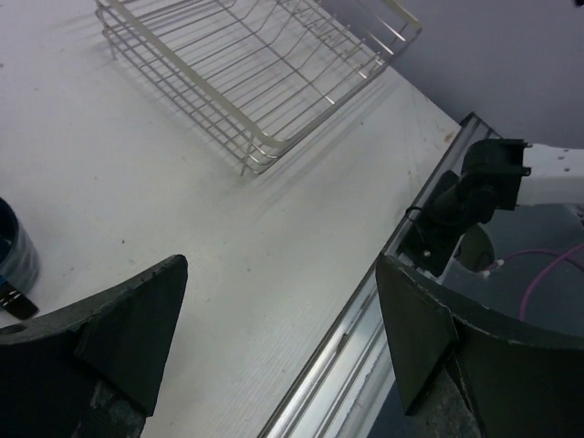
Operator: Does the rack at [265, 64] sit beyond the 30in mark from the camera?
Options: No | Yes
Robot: No
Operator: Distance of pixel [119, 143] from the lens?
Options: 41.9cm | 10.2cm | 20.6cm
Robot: 41.9cm
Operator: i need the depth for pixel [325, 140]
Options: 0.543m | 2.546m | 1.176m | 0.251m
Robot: 0.543m
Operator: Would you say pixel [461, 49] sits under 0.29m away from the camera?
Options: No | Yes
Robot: No
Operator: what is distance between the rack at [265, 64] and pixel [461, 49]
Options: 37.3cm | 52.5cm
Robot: 37.3cm
